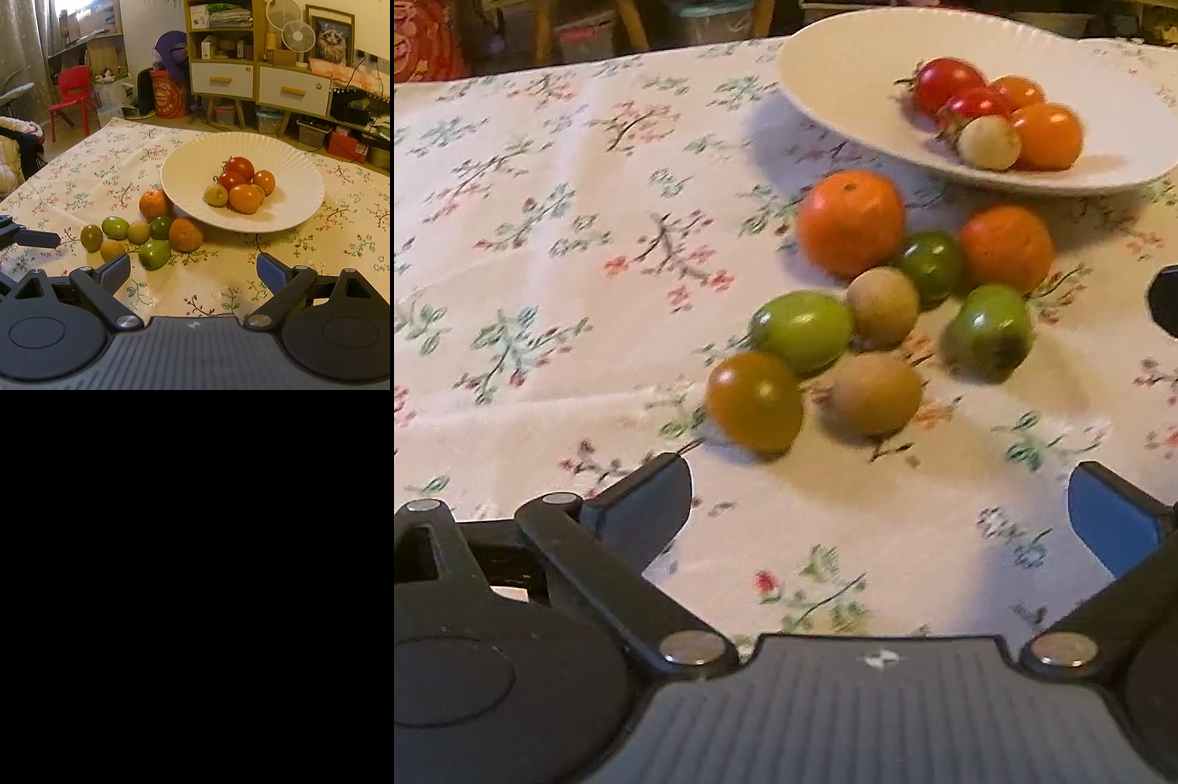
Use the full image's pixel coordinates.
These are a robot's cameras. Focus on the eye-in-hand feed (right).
true width of the olive tomato at (753,401): 3 centimetres
the olive tomato at (753,401) to the flowered tablecloth at (477,249) straight line: 17 centimetres
